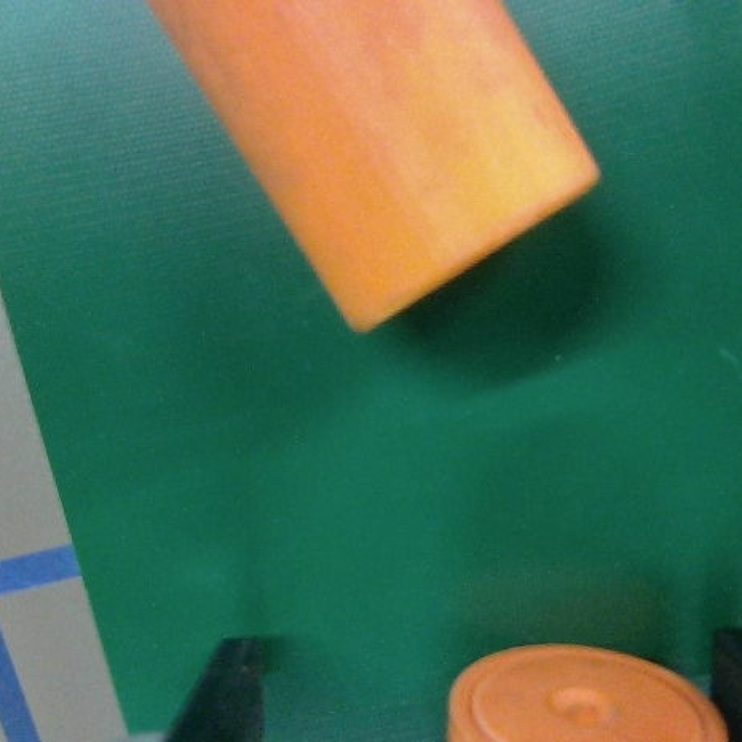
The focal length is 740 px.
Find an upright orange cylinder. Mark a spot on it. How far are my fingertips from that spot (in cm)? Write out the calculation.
Where the fingertips would meet: pixel (480, 650), depth ≈ 16.0 cm
Upright orange cylinder: pixel (583, 717), depth ≈ 11.9 cm
Forward = object depth − fingertip depth = 11.9 − 16.0 = -4.1 cm
Right of the fingertips ≈ 1.3 cm
Down from the fingertips ≈ -0.4 cm
Distance = √(forward² + right² + down²) = √((-4.1)² + 1.3² + (-0.4)²) = 4.3 cm
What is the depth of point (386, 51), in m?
0.101
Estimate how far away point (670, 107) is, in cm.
13.0
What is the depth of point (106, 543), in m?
0.141
